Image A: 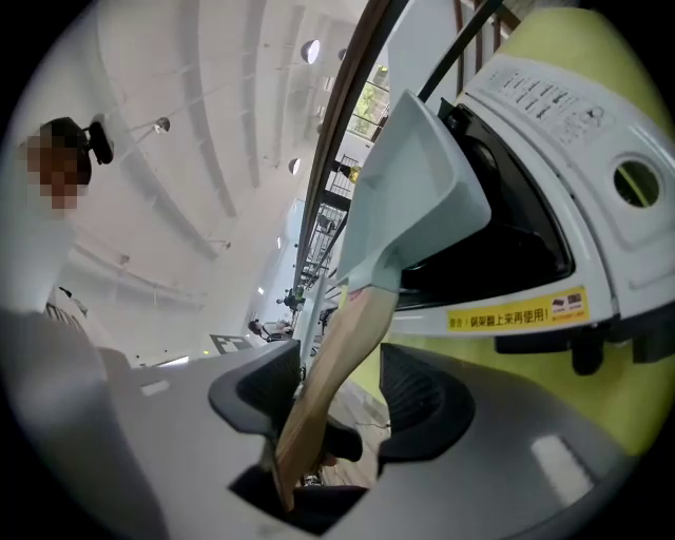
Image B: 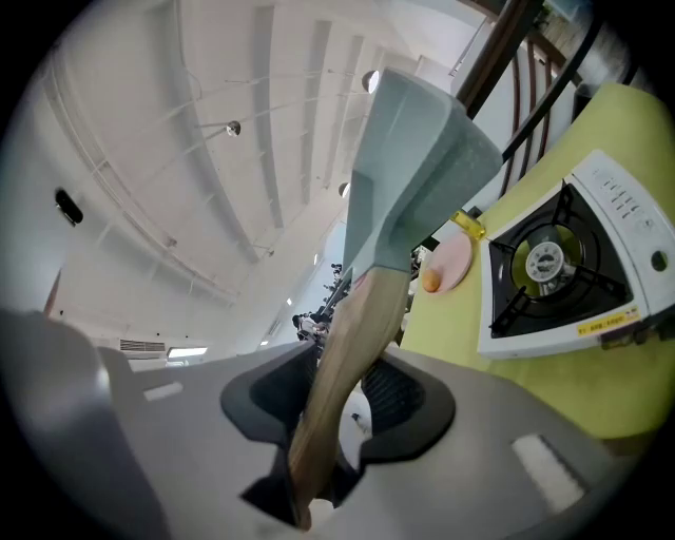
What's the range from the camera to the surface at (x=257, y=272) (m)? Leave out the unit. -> 4.3
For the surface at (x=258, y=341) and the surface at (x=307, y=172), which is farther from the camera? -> surface at (x=307, y=172)
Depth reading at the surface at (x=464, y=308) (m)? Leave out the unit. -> 0.4
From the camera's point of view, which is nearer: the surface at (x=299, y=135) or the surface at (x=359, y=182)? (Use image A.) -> surface at (x=359, y=182)
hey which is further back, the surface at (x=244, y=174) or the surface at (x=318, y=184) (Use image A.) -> surface at (x=244, y=174)
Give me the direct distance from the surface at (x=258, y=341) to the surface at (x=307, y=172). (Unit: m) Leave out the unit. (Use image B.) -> 5.2
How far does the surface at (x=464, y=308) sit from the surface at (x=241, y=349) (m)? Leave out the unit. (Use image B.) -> 4.8
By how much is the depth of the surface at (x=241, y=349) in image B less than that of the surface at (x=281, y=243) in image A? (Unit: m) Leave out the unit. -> 1.8
